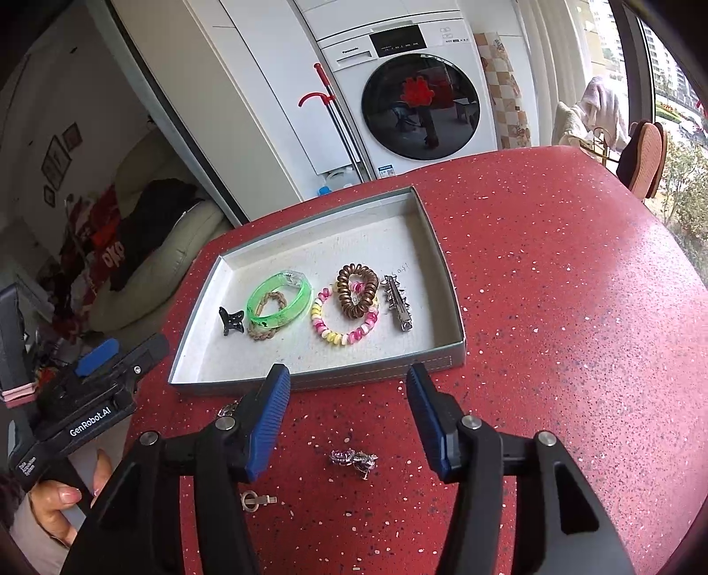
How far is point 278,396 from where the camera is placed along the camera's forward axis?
9.8cm

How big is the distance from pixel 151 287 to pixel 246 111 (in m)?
0.739

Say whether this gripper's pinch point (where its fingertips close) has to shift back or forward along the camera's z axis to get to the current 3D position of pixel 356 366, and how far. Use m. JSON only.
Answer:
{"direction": "forward", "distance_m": 0.048}

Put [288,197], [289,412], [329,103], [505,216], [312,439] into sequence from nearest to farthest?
[312,439], [289,412], [505,216], [329,103], [288,197]

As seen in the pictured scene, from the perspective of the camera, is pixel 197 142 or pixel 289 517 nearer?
pixel 289 517

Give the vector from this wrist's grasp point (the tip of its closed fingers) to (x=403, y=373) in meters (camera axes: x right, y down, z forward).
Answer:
(0.040, 0.015, 0.060)

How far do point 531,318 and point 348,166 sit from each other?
120.0 centimetres

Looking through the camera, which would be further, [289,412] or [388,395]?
[289,412]

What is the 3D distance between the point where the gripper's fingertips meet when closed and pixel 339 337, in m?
0.100

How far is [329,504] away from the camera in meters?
0.154

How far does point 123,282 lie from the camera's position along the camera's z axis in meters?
0.944

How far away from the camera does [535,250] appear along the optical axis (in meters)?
0.215

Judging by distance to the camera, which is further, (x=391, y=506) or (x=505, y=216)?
(x=505, y=216)

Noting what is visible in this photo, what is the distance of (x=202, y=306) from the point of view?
32.1cm

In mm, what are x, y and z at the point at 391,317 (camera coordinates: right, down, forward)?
(38, 13, 231)

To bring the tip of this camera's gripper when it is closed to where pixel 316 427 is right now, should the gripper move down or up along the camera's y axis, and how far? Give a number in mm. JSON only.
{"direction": "down", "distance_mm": 62}

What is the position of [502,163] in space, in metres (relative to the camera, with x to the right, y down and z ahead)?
(0.232, -0.208, 0.320)

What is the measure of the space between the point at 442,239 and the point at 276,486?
0.926 ft

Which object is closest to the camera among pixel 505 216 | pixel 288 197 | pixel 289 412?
pixel 289 412

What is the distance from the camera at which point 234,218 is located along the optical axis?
108.8cm

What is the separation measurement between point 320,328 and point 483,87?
1.194m

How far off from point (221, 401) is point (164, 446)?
207mm

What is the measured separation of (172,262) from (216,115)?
545 mm

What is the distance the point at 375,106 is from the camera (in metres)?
0.891

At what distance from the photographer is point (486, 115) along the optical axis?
846mm

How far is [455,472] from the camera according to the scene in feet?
0.200

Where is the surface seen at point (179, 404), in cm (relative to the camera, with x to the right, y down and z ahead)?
(-20.4, 12.4, 27.1)
